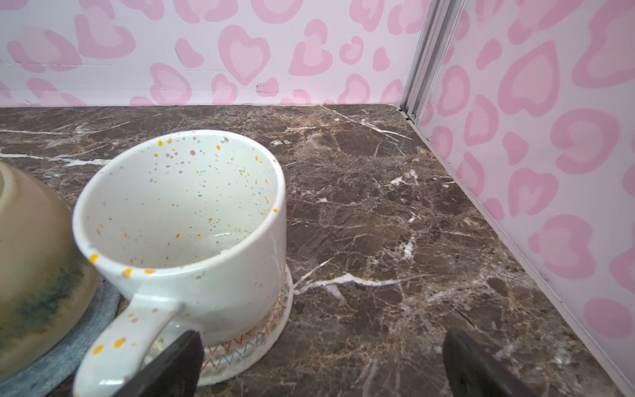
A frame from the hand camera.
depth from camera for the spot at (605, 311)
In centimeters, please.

Around 23.1 centimeters.

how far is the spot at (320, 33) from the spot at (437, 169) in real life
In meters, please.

Around 0.257 meters.

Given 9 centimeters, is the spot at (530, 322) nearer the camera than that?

No.

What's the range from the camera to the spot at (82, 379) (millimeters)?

Around 71 millimeters.

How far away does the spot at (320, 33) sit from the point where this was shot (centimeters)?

Around 38.3 centimeters.

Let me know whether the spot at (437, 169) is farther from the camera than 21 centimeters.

Yes.

